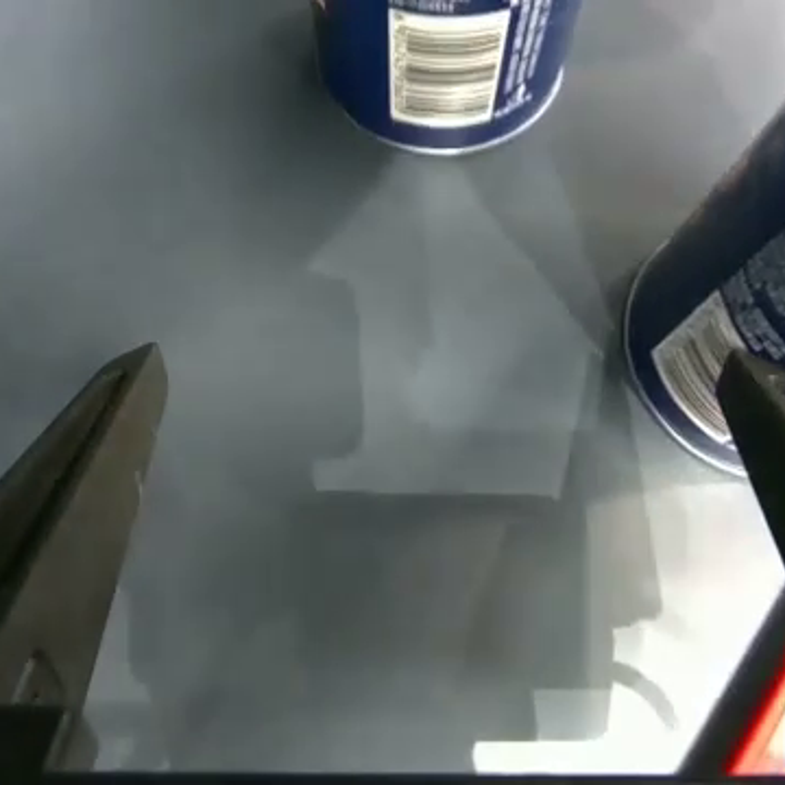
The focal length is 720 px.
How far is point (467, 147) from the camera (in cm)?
18.4
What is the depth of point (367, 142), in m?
0.187
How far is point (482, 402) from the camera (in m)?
0.167
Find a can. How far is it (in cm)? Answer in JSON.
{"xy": [441, 66], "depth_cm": 15.6}
